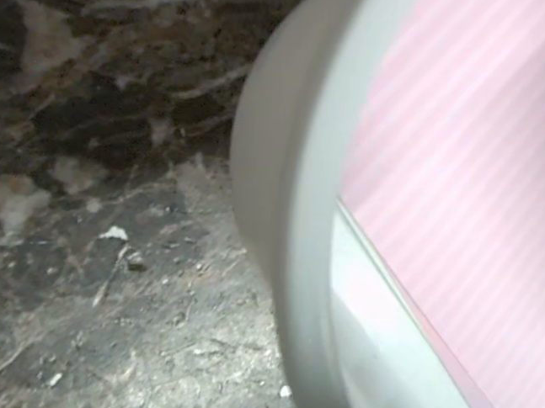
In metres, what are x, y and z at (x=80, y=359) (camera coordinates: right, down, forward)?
(-0.043, 0.034, 0.156)

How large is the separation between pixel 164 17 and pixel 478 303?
109 millimetres

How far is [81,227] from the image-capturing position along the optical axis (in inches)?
5.79

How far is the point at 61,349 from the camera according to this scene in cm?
15.4

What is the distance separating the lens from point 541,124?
149 millimetres

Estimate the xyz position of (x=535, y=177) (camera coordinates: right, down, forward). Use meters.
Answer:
(0.076, -0.007, 0.152)

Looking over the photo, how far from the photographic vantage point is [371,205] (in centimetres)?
14.4

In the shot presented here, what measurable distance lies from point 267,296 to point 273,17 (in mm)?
70

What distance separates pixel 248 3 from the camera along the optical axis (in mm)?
139

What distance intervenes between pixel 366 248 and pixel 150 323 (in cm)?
5.7

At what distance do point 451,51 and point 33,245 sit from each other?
108 millimetres

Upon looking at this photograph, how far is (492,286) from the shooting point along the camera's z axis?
0.512ft

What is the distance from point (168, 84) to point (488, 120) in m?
0.08

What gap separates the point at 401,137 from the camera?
142 millimetres

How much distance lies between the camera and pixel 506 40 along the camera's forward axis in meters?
0.14

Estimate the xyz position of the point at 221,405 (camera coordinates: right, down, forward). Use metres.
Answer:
(-0.011, 0.050, 0.167)

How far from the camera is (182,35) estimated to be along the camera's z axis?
0.455 ft

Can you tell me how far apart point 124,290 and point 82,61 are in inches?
2.05
